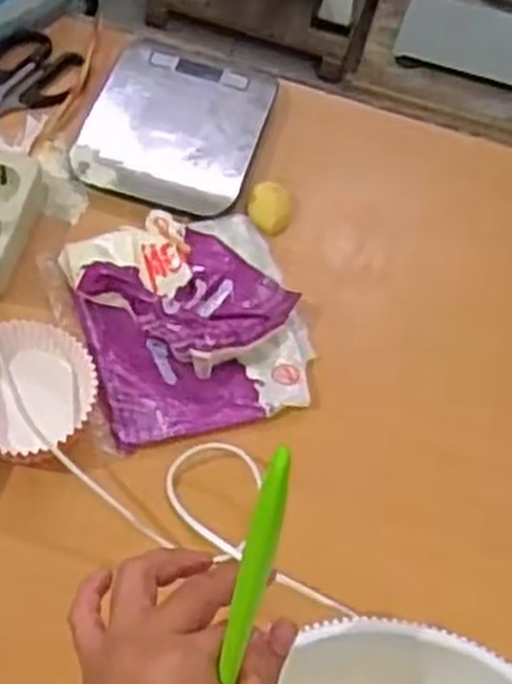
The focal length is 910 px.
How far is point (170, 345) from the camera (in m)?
0.627
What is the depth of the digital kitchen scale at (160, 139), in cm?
75.0
